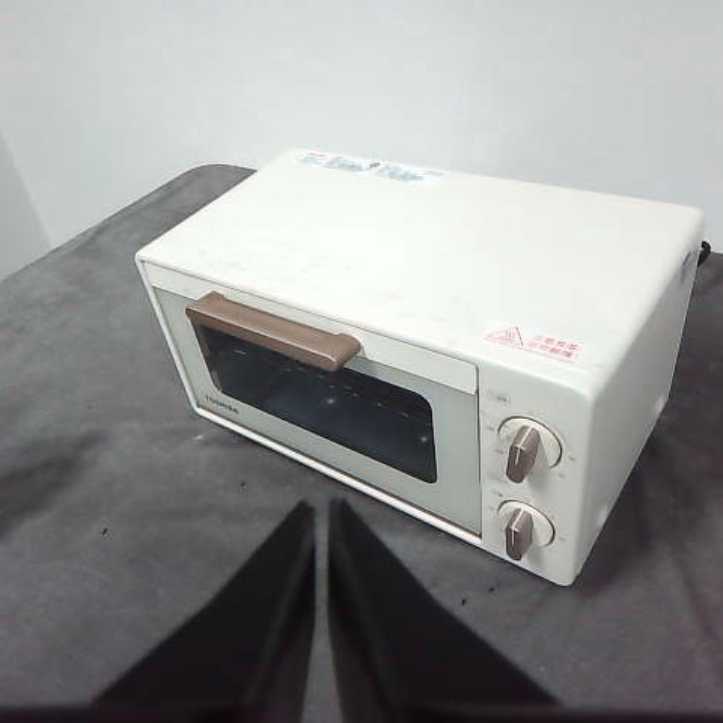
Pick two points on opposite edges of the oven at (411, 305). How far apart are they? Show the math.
Actual size ~ 27.1 cm
Edge pixels: (331, 477), (474, 174)
Size in the image = sqrt((474 - 331)**2 + (477 - 174)**2) = 335 px
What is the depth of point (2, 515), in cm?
61.6
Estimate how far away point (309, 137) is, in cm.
101.0
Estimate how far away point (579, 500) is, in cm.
39.5
